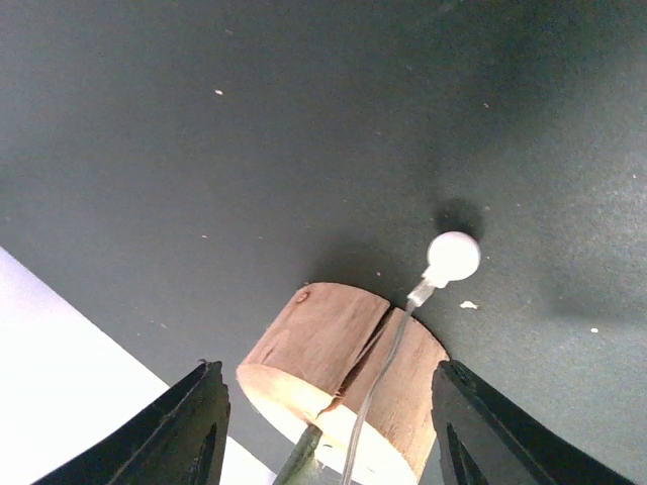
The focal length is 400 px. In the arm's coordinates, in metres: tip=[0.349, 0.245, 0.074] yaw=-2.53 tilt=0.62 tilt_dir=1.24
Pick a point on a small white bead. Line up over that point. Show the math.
Small white bead: pixel (453, 257)
Going straight down, the gripper lands at: (425, 221)
Error right in the image ≈ 0.012 m
Error up in the image ≈ -0.005 m
Image right, in the arm's axes = (cos(yaw), sin(yaw)) = (cos(-2.53), sin(-2.53)) = (-0.819, -0.574)
Image up, in the arm's axes = (-sin(yaw), cos(yaw)) = (0.574, -0.819)
Move = error right * image right + error up * image up = 0.012 * (-0.819, -0.574) + (-0.005) * (0.574, -0.819) = (-0.013, -0.003) m
Target = tip + move = (0.349, 0.245) + (-0.013, -0.003) = (0.336, 0.242) m
Distance to move = sqrt((-0.013)^2 + (-0.003)^2) = 0.013 m
Lined up to begin with (within 0.02 m)? 0.013 < 0.02, so yes
